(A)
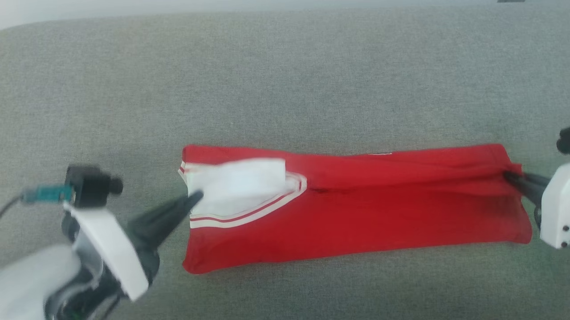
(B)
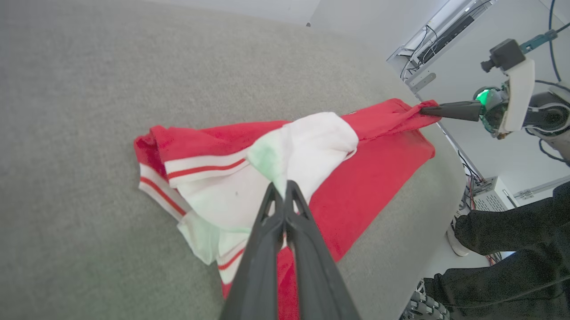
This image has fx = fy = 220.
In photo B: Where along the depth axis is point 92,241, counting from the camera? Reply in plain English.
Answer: Roughly 14.3 cm.
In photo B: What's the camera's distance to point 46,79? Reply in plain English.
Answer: Estimated at 18.3 cm.
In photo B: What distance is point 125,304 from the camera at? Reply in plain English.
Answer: 13.4 cm.
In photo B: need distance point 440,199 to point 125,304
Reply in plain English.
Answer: About 48.1 cm, straight-line.
